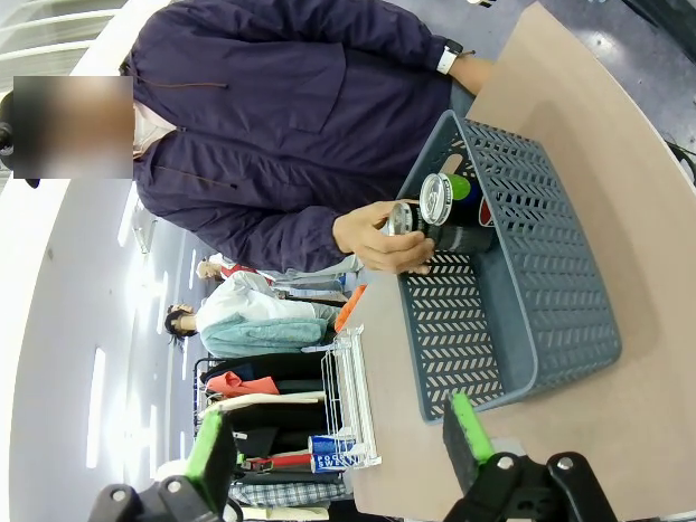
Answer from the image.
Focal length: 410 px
1. Can you tell if the spot at <680, 239> is more than 540 mm away from the camera?
No.
2. the spot at <144, 510> vs the spot at <140, 48>, which is further away
Tell me briefly.
The spot at <140, 48>, by depth.
3. How much further from the lens than the spot at <662, 196> is the spot at <607, 89>? Tell me briefly.
Roughly 61 mm.
4. At what distance from the camera does the spot at <401, 25> appear? Tell me briefly.
The depth is 590 mm.
5. Find the real distance, not the image one, between the spot at <144, 510> and the spot at <662, 196>. Tell me briefly.
Roughly 436 mm.
6. What is the depth value of the spot at <213, 459>? Tell me briefly.
Roughly 107 mm.
